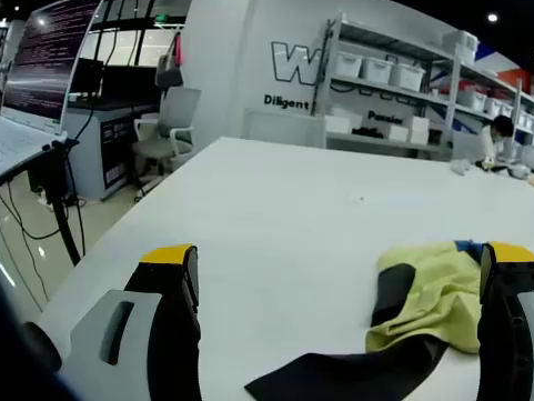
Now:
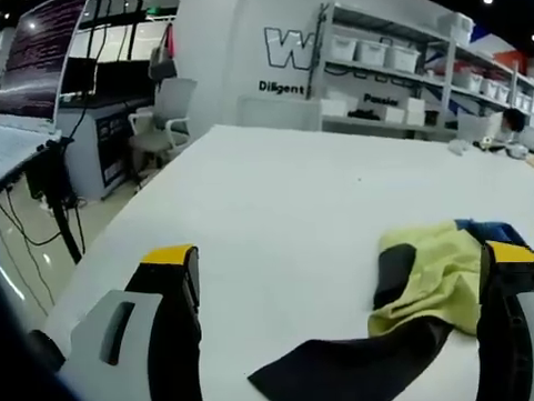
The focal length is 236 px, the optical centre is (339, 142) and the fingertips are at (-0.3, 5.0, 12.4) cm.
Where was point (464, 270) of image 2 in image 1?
[462, 290]
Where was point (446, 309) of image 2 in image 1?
[443, 328]
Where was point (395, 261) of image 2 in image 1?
[394, 280]
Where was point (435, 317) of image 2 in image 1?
[432, 335]
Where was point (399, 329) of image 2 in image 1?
[395, 345]
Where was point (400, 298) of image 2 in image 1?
[398, 316]
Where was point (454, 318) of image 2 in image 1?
[450, 336]
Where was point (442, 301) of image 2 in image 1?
[439, 320]
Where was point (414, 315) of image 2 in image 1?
[411, 333]
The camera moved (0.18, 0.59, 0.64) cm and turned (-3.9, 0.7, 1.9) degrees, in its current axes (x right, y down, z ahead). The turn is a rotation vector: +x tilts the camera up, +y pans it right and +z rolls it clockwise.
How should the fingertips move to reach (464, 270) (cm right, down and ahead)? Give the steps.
Match in image 1: (462, 290)
Lens distortion: too large to triangulate
Depth by eye ≈ 21.4 cm
Right of the camera ≈ 14.4 cm
Down from the camera ≈ 14.7 cm
From the fingertips = (right, down, depth) - fingertips = (14.4, 14.7, 21.4) - (-0.3, 5.0, 12.4) = (14.7, 9.7, 9.0) cm
Would closing now pinch that exact spot? no
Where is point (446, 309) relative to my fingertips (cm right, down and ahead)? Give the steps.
Match in image 1: (443, 328)
Lens distortion: too large to triangulate
Depth by eye ≈ 16.9 cm
Right of the camera ≈ 10.5 cm
Down from the camera ≈ 16.2 cm
From the fingertips = (right, down, depth) - fingertips = (10.5, 16.2, 16.9) - (-0.3, 5.0, 12.4) = (10.8, 11.2, 4.5) cm
Would closing now pinch that exact spot? no
